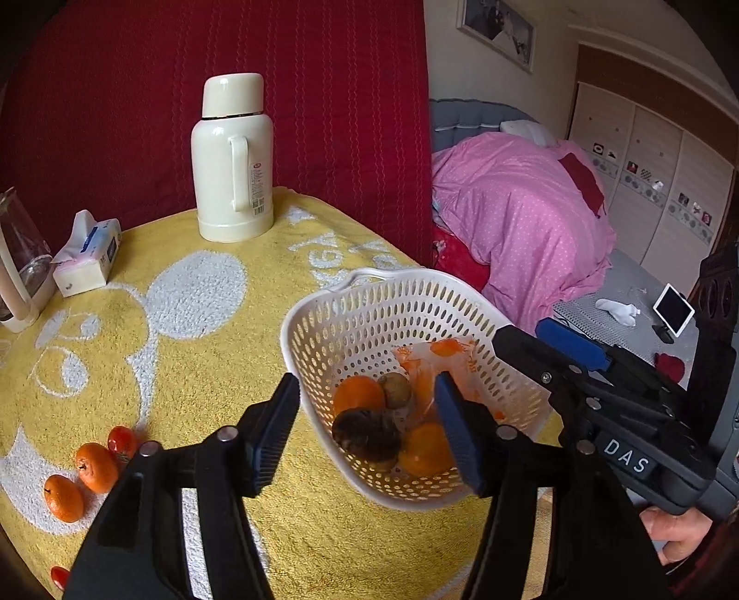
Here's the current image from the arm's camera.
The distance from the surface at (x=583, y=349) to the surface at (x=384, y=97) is 110.3 cm.
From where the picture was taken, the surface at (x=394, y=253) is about 41.7 cm away.
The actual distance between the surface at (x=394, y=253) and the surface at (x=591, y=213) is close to 128.9 cm.
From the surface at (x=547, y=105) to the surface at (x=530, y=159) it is 178.0 cm.
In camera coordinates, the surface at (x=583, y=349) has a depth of 14.2 cm.
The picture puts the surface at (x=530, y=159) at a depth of 106.4 cm.
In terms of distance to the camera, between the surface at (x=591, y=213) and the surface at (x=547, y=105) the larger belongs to the surface at (x=547, y=105).
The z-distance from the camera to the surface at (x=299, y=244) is 38.5 cm.
